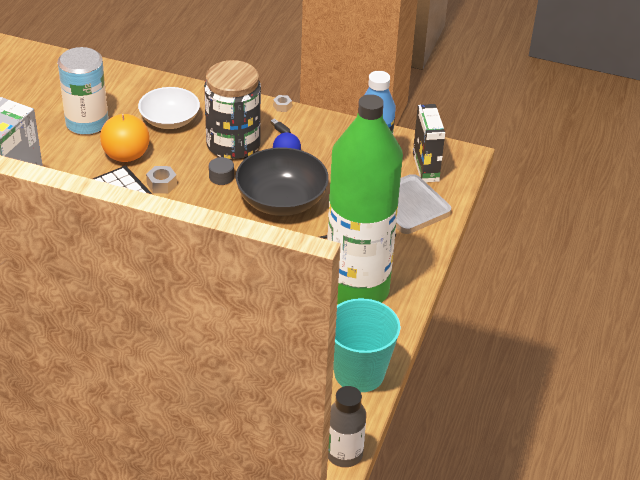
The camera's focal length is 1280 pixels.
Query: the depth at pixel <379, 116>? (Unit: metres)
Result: roughly 1.53 m
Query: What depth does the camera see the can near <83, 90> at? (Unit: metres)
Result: roughly 1.90 m
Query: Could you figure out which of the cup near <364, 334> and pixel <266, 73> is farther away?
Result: pixel <266, 73>
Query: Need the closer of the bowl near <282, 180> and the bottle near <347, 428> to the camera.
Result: the bottle
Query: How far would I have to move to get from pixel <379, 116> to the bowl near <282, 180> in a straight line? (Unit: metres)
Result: roughly 0.39 m
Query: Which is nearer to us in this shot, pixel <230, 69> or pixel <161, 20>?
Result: pixel <230, 69>
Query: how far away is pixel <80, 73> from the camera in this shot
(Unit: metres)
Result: roughly 1.88 m
